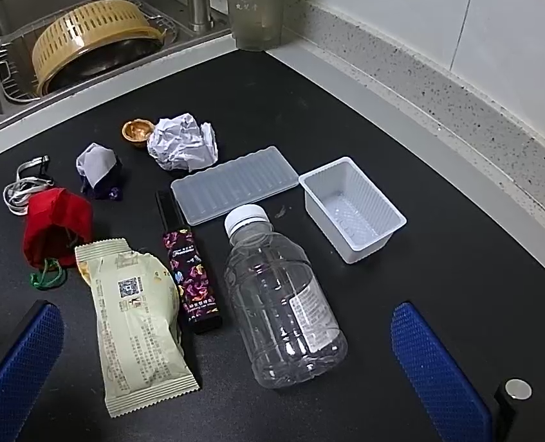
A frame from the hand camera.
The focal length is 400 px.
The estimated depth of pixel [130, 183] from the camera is 35.5 cm.
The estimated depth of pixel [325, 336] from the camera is 23.0 cm.
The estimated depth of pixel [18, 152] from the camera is 37.6 cm.
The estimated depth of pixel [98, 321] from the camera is 24.5 cm.
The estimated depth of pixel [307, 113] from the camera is 42.8 cm.
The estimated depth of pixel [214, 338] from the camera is 27.1 cm.
